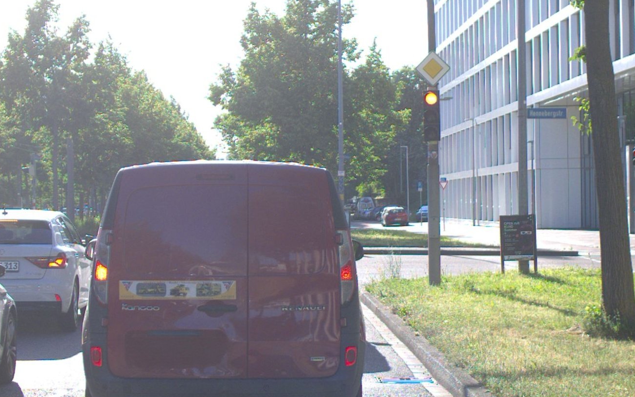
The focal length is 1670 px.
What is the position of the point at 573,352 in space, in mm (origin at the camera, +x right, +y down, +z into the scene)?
(2340, 1398, 15230)

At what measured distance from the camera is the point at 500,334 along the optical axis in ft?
55.5

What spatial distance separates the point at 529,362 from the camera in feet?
46.9

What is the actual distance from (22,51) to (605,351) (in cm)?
5991

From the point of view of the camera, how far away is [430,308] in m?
21.3

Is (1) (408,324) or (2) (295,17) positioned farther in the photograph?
(2) (295,17)

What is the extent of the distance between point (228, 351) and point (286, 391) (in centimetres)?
43

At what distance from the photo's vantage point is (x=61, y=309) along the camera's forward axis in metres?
18.8

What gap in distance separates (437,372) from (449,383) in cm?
76

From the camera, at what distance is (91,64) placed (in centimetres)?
7119

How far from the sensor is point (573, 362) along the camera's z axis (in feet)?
46.9

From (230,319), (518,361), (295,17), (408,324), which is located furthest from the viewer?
(295,17)

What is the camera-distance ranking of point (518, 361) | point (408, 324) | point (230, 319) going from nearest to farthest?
point (230, 319), point (518, 361), point (408, 324)

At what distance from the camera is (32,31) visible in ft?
238

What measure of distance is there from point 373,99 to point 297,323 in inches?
2398

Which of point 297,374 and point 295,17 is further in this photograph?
point 295,17

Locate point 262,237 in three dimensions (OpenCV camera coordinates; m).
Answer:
(-0.33, 0.23, 9.98)

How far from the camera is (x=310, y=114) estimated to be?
70063mm

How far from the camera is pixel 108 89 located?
71.0m

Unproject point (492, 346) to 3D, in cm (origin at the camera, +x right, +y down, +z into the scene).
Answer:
(163, 137, 1557)

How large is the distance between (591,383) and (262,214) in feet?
12.2

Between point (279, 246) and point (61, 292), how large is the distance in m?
9.33

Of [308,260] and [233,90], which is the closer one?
[308,260]
